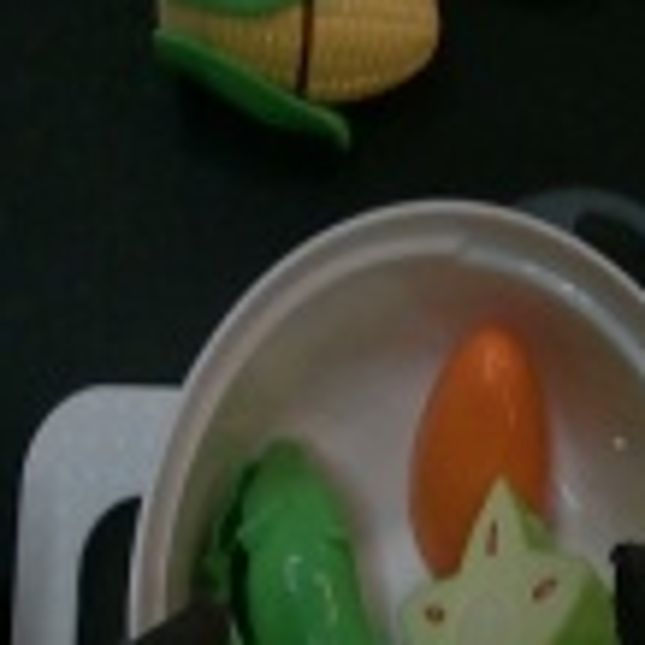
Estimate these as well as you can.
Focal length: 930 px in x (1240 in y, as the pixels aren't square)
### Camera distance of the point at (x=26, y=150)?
11.2 in

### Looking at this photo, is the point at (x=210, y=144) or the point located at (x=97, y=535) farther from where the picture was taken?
The point at (x=210, y=144)

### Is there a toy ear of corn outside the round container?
Yes, a toy ear of corn lies on the dark surface outside it.

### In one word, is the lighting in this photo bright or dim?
Dim

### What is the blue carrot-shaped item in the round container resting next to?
It's orange, not blue, and it's by the star-shaped slice.

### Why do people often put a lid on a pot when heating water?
A lid keeps the heat in, so the water boils sooner.

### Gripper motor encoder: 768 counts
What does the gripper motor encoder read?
768 counts

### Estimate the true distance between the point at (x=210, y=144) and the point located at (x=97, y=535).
3.9 in

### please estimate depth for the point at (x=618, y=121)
11.9 in

